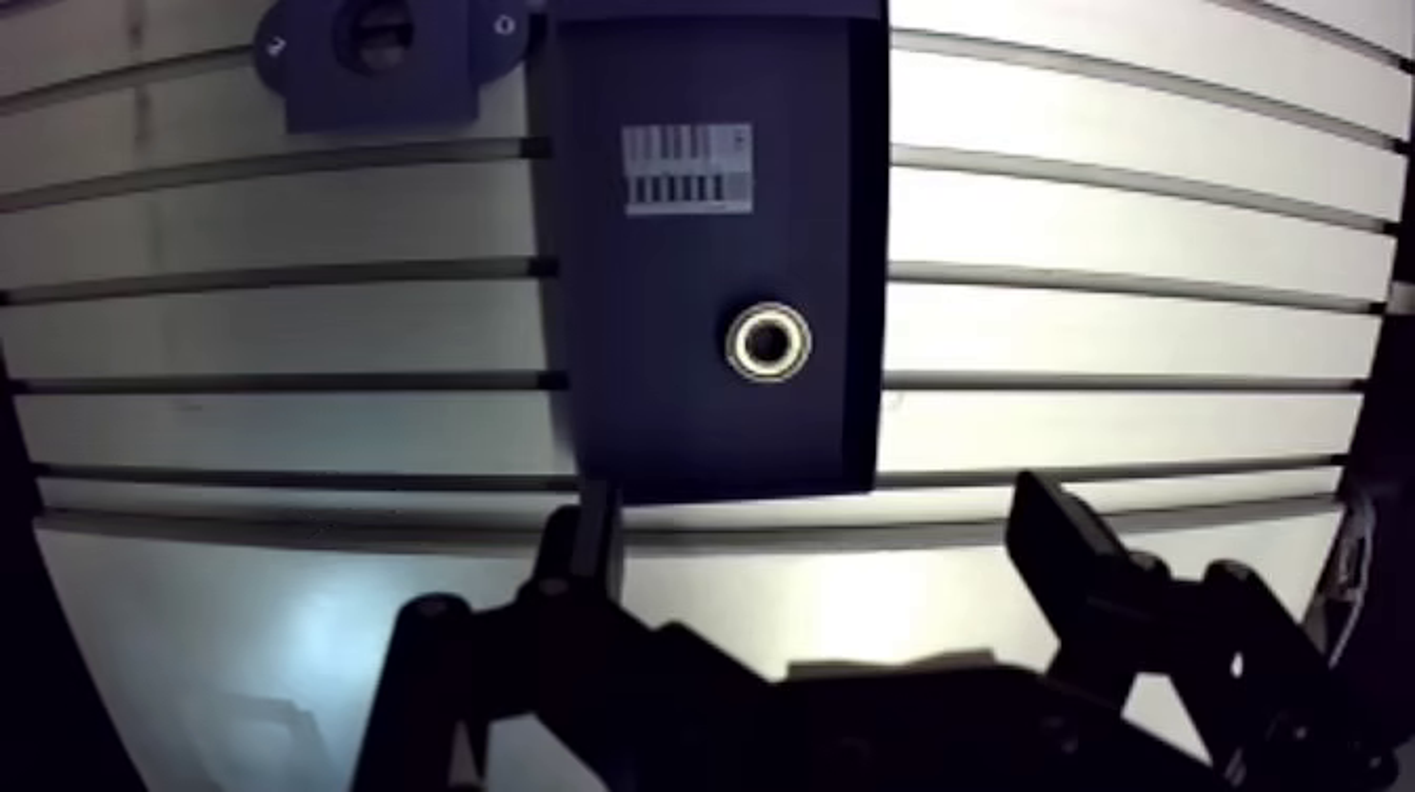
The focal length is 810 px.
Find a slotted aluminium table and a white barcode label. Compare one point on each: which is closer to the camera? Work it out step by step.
Slotted aluminium table: at (1117, 317), depth ~ 34.6 cm
White barcode label: at (687, 167), depth ~ 30.9 cm
Depths: 30.9 < 34.6
Closer to the camera: white barcode label
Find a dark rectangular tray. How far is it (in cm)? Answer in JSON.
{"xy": [630, 401], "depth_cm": 34.4}
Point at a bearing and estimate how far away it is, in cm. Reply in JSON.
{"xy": [765, 340], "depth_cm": 33.3}
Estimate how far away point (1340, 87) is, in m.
0.300
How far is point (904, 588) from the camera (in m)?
0.385
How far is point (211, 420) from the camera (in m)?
0.347
